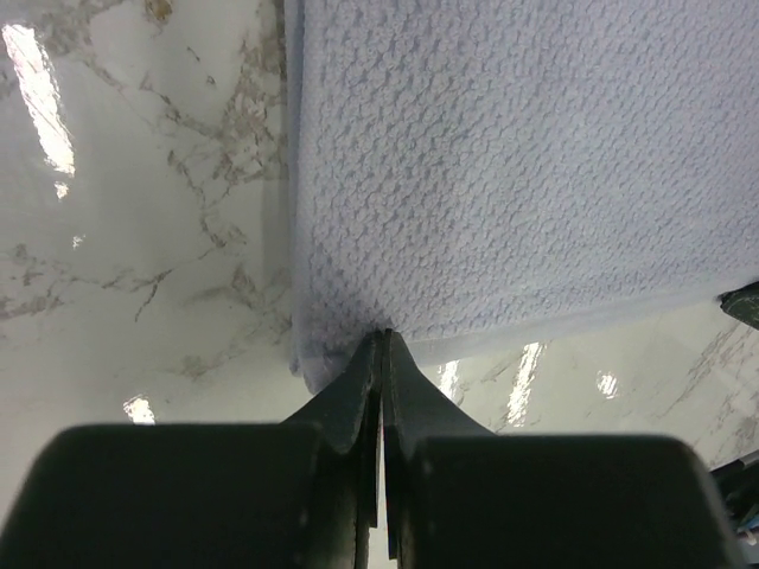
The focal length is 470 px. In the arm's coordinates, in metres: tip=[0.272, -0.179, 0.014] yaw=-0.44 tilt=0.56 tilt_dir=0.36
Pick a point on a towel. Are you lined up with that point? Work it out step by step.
Towel: at (517, 171)
Going straight down, the gripper lands at: (378, 340)
Error right in the image: about 0.045 m
Error up in the image: about 0.051 m
Image right, in the arm's axes = (cos(yaw), sin(yaw)) = (cos(-0.44), sin(-0.44)) = (0.905, -0.426)
Image up, in the arm's axes = (-sin(yaw), cos(yaw)) = (0.426, 0.905)
Move = error right * image right + error up * image up = 0.045 * (0.905, -0.426) + 0.051 * (0.426, 0.905) = (0.062, 0.027) m
Goal = tip + move = (0.272, -0.179) + (0.062, 0.027) = (0.334, -0.152) m
Distance to move = sqrt(0.062^2 + 0.027^2) = 0.068 m
Lined up (within 0.02 m)? 0.068 >= 0.02, so no
